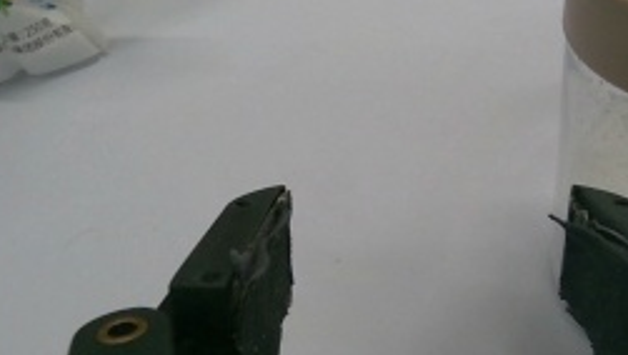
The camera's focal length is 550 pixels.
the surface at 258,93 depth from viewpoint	27.3 cm
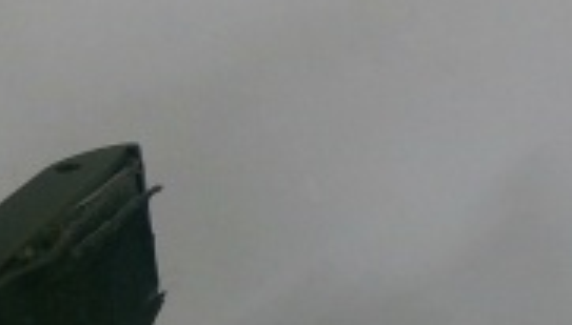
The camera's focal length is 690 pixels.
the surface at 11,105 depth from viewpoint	16.3 cm
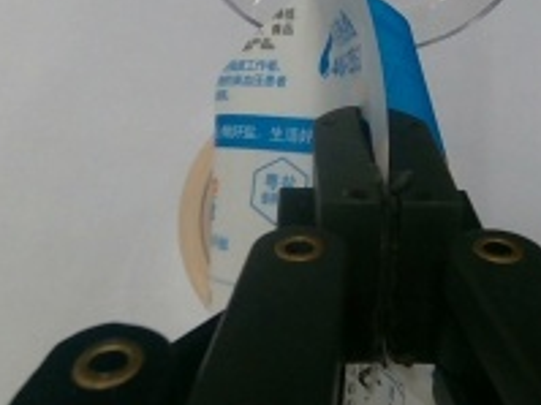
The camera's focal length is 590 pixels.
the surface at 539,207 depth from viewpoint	26.7 cm
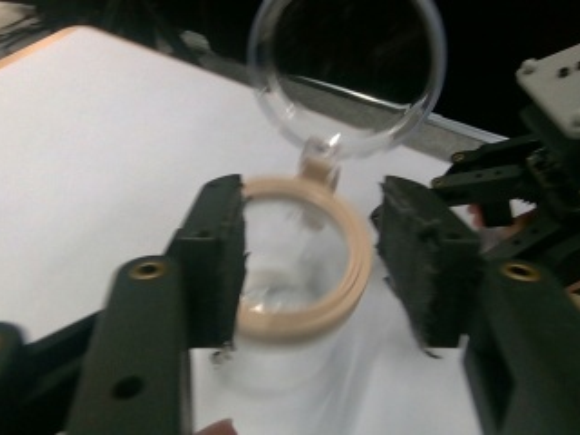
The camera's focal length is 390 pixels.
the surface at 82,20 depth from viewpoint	148.9 cm
